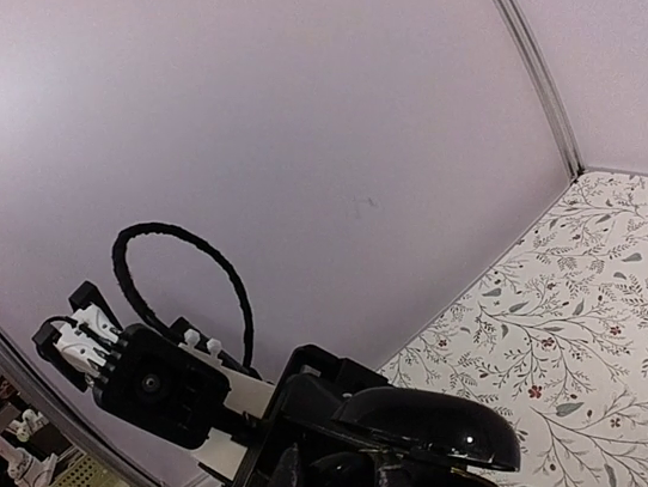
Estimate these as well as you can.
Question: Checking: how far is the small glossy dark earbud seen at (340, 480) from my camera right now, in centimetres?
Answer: Roughly 7.6 centimetres from the viewpoint.

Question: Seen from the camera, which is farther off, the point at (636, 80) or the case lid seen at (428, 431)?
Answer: It would be the point at (636, 80).

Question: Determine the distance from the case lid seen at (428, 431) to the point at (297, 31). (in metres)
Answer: Close to 0.572 metres.

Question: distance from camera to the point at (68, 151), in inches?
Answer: I'd say 18.2 inches.

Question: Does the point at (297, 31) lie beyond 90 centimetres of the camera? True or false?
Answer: false

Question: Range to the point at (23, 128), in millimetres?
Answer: It's roughly 433 millimetres from the lens.

